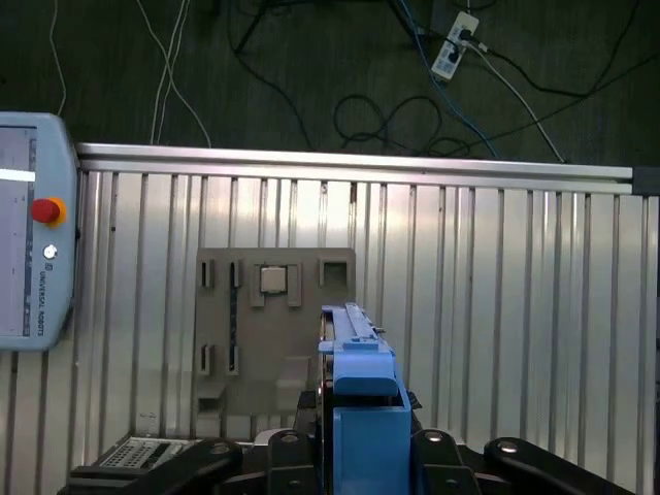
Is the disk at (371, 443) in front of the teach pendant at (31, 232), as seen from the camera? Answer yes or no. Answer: yes
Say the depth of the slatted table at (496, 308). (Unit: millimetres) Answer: 550 millimetres
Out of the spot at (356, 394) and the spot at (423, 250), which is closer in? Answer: the spot at (356, 394)
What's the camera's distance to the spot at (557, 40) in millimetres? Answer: 1432 millimetres
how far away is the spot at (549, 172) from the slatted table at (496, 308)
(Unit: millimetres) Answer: 198 millimetres
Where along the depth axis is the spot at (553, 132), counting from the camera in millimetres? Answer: 1422 millimetres
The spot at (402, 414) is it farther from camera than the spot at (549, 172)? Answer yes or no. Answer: no
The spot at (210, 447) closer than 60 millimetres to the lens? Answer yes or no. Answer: no
